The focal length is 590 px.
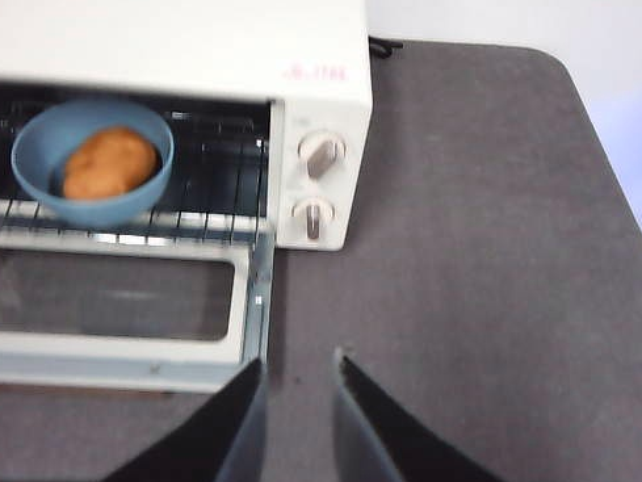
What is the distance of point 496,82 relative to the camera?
32.00 inches

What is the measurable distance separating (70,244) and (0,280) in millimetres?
68

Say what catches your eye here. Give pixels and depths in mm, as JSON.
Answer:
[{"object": "oven", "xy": [139, 17], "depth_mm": 454}, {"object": "potato", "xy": [112, 163], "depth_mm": 463}, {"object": "bowl", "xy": [30, 174], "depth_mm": 476}]

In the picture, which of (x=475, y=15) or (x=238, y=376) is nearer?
(x=238, y=376)

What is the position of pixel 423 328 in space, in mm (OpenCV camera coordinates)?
(95, 82, 552)

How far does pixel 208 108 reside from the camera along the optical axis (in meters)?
0.550

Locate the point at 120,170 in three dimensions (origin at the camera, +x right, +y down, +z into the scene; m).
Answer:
(-0.158, -0.056, 0.464)

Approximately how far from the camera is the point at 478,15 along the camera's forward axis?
32.37 inches

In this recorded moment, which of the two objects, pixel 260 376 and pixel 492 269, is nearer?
pixel 260 376

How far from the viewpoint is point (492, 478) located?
0.083m

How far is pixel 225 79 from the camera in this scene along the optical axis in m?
0.420

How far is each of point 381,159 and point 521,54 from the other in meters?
0.328

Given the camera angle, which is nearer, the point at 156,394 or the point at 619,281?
the point at 156,394

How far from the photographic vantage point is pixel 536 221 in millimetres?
657

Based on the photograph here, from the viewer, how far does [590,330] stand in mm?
574

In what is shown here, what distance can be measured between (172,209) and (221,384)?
0.168 m

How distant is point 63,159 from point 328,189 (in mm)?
223

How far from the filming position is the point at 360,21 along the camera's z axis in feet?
1.598
